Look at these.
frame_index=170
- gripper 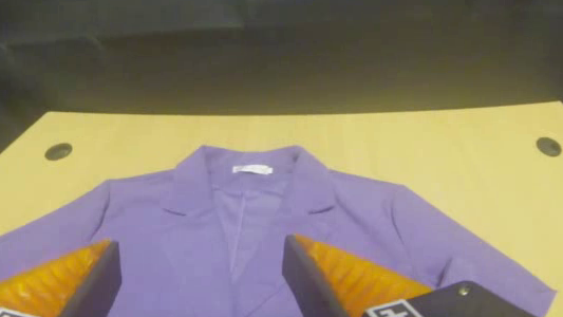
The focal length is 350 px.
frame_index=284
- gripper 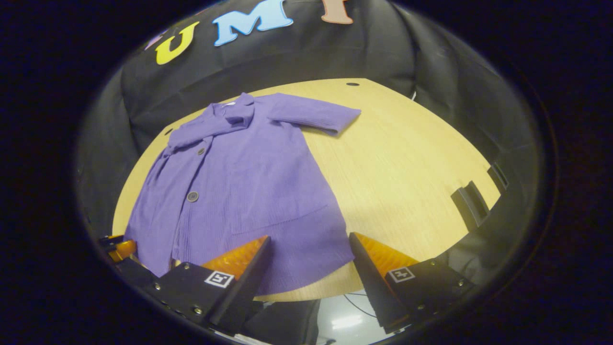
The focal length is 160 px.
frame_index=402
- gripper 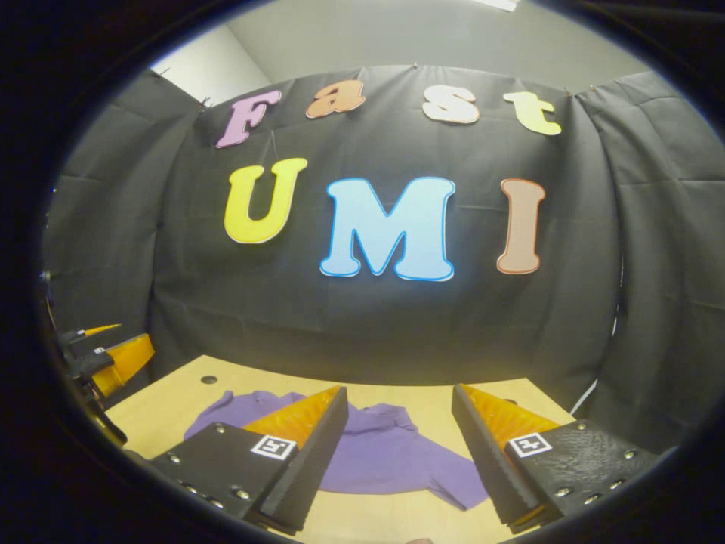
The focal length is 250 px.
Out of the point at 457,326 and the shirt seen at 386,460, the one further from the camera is the point at 457,326.
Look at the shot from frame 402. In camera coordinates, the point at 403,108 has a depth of 24.6 in.
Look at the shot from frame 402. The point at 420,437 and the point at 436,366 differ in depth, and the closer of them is the point at 420,437.
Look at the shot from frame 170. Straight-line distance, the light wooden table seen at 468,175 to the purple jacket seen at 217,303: 13.9 in.
